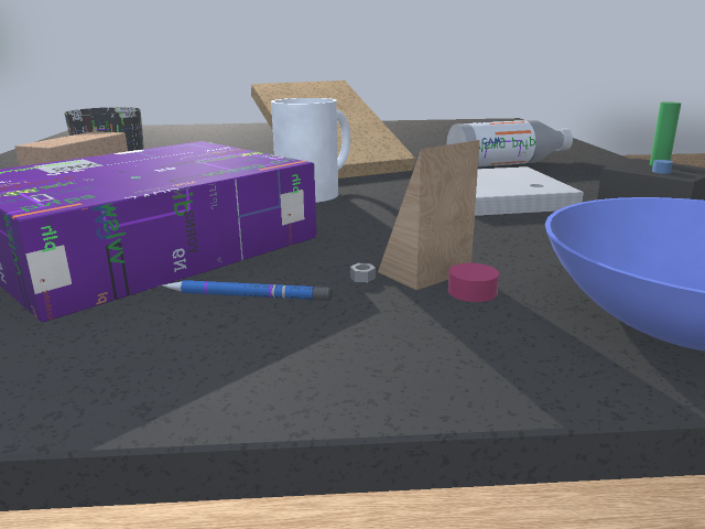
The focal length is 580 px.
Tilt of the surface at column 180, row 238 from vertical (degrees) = 0
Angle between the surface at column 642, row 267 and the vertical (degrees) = 54
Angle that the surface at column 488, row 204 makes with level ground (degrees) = 90
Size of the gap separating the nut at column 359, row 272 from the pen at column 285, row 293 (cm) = 3.0
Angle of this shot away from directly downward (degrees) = 69
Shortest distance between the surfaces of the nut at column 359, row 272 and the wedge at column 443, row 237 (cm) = 0.7
